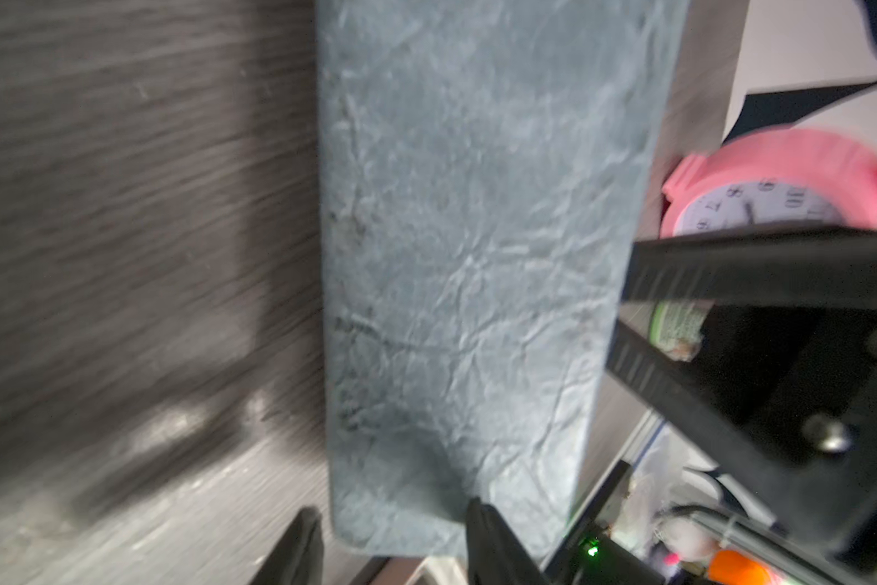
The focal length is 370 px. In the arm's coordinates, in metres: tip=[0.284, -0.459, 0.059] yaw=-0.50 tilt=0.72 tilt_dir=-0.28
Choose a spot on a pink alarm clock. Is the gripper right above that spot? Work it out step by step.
Pink alarm clock: at (769, 182)
Where the gripper would land: (389, 529)
Gap right in the image: about 0.284 m
Gap up in the image: about 0.079 m
Image right, in the arm's axes = (cos(yaw), sin(yaw)) = (cos(-0.50), sin(-0.50)) = (0.878, -0.479)
Image up, in the arm's axes = (-sin(yaw), cos(yaw)) = (0.479, 0.878)
Move = gap right * image right + gap up * image up = 0.284 * (0.878, -0.479) + 0.079 * (0.479, 0.878) = (0.287, -0.067) m
New position = tip + move = (0.284, -0.459) + (0.287, -0.067) = (0.571, -0.526) m
Distance to move = sqrt(0.287^2 + (-0.067)^2) = 0.295 m
Lined up (within 0.02 m)? 0.295 >= 0.02, so no
